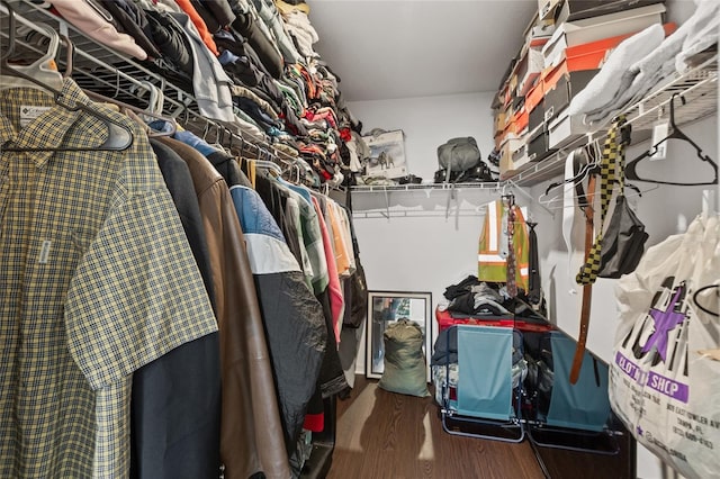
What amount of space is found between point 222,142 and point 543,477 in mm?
2389

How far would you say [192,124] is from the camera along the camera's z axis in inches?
44.6

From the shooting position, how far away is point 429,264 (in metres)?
2.74

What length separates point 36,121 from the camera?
0.52m

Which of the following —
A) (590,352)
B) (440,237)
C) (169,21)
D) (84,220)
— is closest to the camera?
(84,220)

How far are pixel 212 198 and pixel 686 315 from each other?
1005 mm

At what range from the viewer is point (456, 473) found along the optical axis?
1641mm

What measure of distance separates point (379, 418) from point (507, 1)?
2772 mm

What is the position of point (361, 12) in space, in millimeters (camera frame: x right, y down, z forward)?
(10, -1341, 1728)

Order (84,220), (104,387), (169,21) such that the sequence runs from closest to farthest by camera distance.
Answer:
(104,387) → (84,220) → (169,21)

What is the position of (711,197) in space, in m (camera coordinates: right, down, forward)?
(0.95, -0.11, 0.79)

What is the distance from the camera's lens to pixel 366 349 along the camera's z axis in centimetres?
280

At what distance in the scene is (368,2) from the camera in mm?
1651

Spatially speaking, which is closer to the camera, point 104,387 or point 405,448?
point 104,387

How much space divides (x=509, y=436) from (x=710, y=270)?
1.90 meters

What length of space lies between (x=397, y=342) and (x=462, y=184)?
1444 millimetres

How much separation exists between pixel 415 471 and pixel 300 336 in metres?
1.56

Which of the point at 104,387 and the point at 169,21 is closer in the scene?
the point at 104,387

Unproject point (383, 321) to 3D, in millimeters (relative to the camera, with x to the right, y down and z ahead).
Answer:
(225, 794, 2844)

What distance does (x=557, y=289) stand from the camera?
1.83 m

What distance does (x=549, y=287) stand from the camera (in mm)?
1944

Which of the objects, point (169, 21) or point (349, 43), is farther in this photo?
point (349, 43)

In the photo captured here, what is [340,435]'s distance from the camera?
1.97 meters
